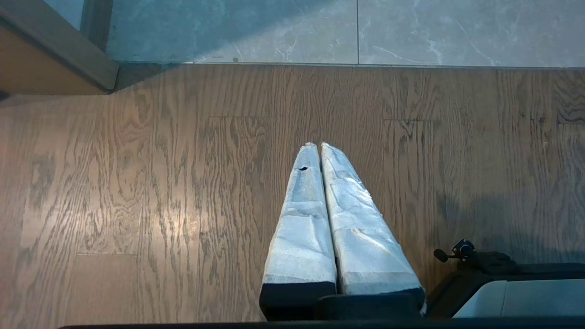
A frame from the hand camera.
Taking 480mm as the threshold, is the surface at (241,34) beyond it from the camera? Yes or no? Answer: yes
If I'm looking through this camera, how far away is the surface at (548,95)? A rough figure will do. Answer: Depth: 672mm.
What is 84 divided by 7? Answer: 84 divided by 7 is 12.
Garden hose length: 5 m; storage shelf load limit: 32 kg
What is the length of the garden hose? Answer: 5 m
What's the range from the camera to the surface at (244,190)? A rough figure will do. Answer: I'd say 647mm.
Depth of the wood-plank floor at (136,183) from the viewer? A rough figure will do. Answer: It's 653mm away.
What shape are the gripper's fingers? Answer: Long and tapered
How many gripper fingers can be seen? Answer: Two
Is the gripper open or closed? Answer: Closed
